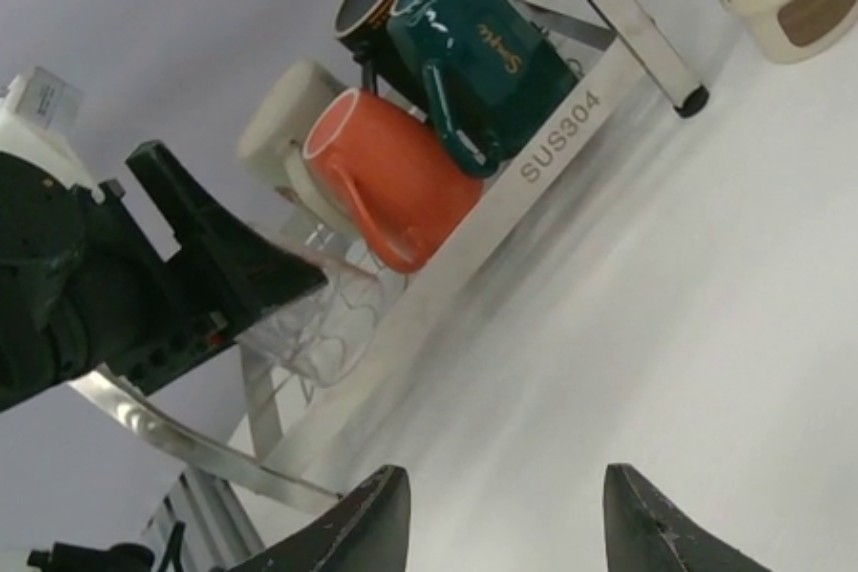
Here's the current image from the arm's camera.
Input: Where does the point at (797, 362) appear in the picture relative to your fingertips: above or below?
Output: above
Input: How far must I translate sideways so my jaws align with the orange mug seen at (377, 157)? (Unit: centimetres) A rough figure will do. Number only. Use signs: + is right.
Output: -9
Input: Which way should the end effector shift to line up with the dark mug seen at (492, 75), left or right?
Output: left
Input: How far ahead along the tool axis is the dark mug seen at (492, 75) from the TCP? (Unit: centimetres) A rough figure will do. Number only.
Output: 36
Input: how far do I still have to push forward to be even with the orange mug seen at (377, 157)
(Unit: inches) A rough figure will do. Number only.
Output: 13
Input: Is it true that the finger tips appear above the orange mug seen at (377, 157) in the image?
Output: no
